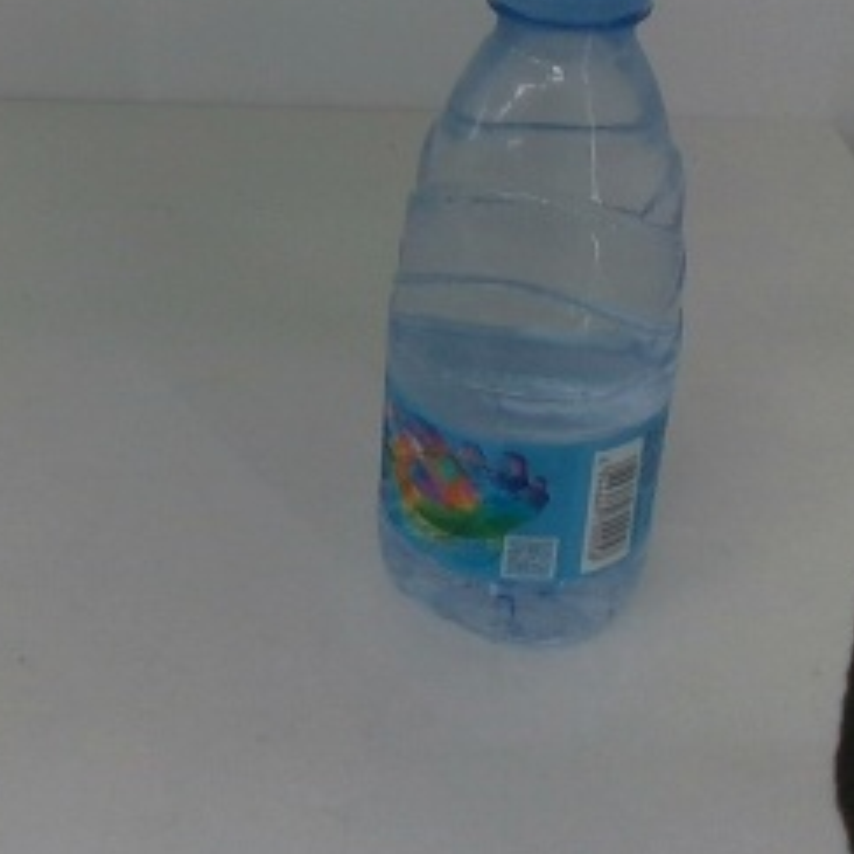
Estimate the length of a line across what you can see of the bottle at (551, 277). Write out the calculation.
Real size ≈ 6.0 cm
Opposite edges: (401, 262), (679, 290)
Size in pixels = sqrt((679 - 401)^2 + (290 - 262)^2) = 279 px
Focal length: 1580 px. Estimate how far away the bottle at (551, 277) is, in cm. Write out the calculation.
Distance from the camera = focal length * real size / size in pixels = 1580 * 6.0 / 279 = 34.0 cm
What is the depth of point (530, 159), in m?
0.320
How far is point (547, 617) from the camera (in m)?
0.367
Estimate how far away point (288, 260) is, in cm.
54.4
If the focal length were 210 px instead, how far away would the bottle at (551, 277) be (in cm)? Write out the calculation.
Distance from the camera = focal length * real size / size in pixels = 210 * 6.0 / 279 = 4.5 cm
